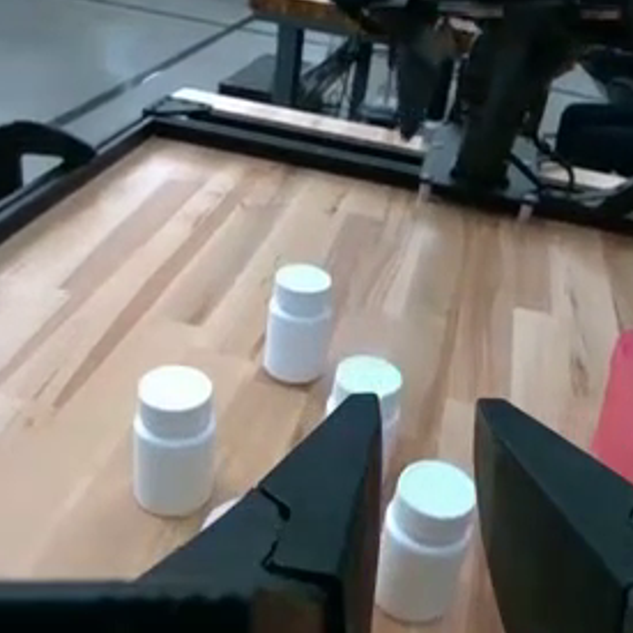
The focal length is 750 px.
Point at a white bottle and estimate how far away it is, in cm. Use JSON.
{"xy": [433, 507], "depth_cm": 32.0}
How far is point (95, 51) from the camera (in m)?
3.861
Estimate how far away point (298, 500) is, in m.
0.074
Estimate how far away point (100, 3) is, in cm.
471.3
